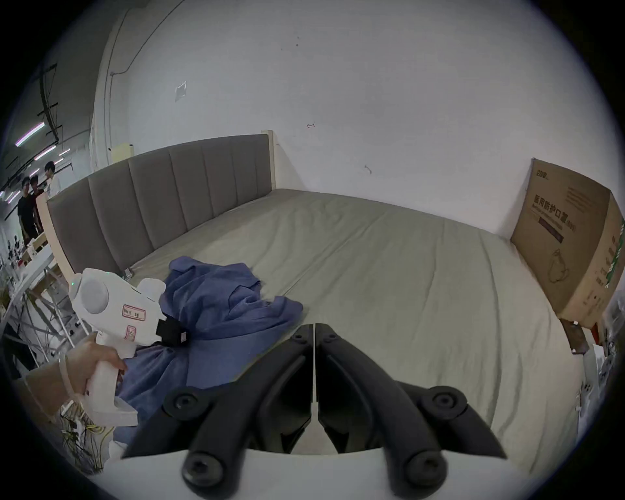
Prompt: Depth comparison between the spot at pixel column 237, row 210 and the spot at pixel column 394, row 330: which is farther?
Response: the spot at pixel column 237, row 210

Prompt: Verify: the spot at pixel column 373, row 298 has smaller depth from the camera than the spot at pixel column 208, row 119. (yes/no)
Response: yes

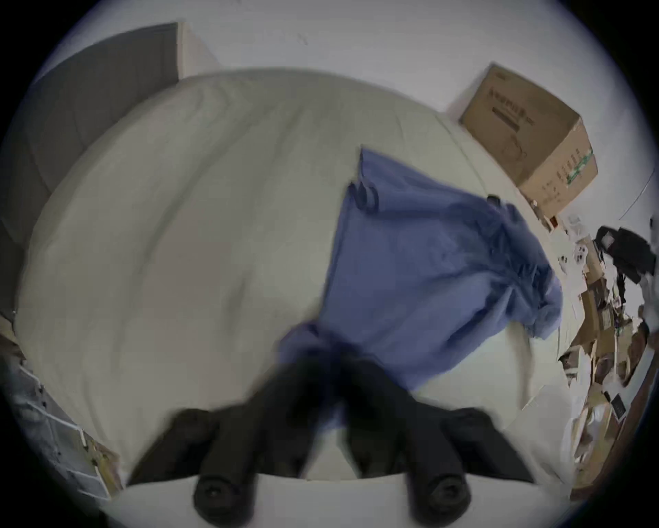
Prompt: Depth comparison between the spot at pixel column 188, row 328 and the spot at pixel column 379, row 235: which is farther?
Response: the spot at pixel column 379, row 235

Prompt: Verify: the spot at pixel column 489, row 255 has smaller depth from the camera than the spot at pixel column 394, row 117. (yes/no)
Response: yes

